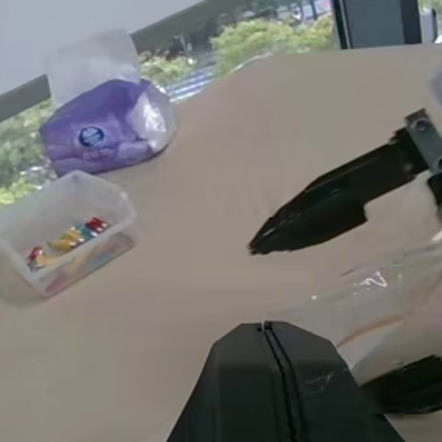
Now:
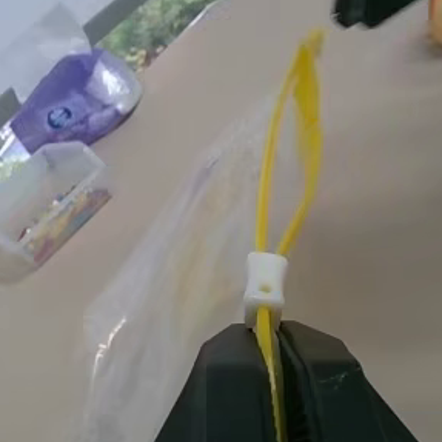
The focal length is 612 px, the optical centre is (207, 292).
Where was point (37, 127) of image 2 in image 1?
[67, 139]
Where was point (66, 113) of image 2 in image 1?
[100, 134]
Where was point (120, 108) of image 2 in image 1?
[153, 145]
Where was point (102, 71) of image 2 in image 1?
[144, 104]
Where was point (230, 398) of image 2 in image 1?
on the gripper
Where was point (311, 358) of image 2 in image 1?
on the gripper
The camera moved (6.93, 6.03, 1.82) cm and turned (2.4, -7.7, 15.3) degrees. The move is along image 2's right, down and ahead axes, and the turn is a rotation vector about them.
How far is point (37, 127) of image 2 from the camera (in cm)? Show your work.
In image 1: (67, 139)
Lens distortion: small
With the camera's turn undone = (67, 139) rotated by (-2.4, 7.7, -15.3) degrees = (121, 199)
Parallax in x = 121 - 37 = 84 px
Pixels from centre = 121 - 207 = -86 px
Depth = (focal length * move right - pixels from centre * move ahead) / parallax = (612 * 6.93 - (-86) * 1.82) / 84 = (4241.16 - (-156.52)) / 84 = 4397.68 / 84 = 52.4 cm
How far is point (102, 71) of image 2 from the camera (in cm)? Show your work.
In image 1: (144, 104)
Lens distortion: small
With the camera's turn undone = (144, 104) rotated by (-2.4, 7.7, -15.3) degrees = (183, 145)
Parallax in x = 183 - 102 = 81 px
Pixels from centre = 183 - 207 = -24 px
Depth = (focal length * move right - pixels from centre * move ahead) / parallax = (612 * 6.93 - (-24) * 1.82) / 81 = (4241.16 - (-43.68)) / 81 = 4284.84 / 81 = 52.9 cm
